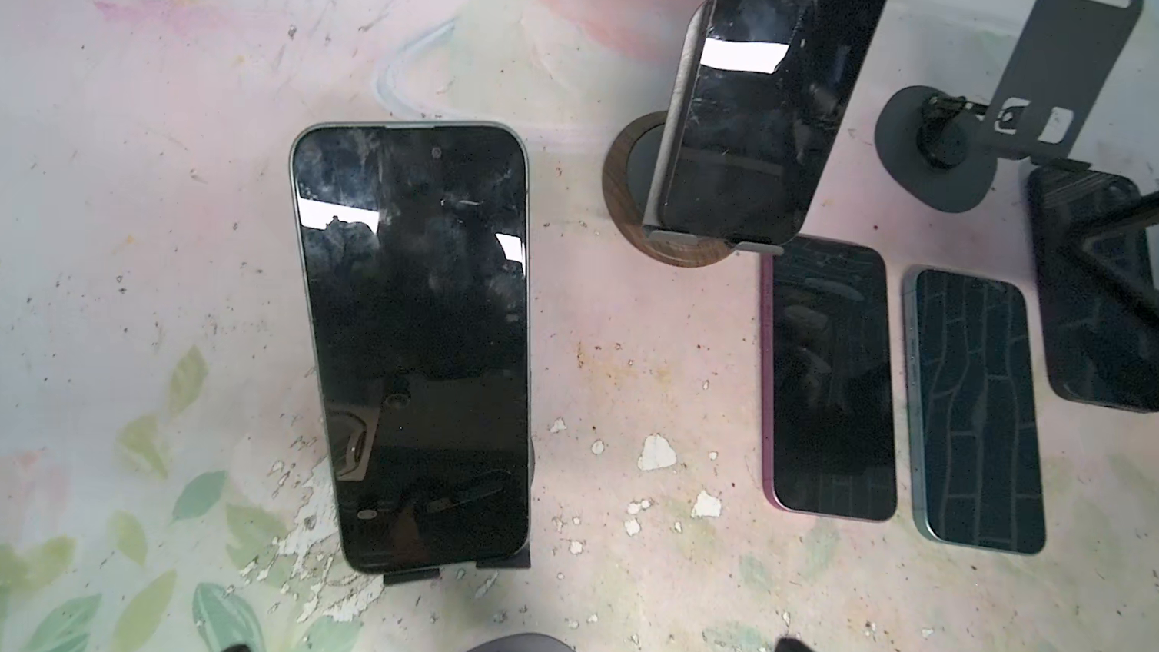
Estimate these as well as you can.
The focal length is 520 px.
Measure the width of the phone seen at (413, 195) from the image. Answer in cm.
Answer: 7.0 cm or so.
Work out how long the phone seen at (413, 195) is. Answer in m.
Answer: About 0.144 m, I think.
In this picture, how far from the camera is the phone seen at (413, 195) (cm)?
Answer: The depth is 15.7 cm.
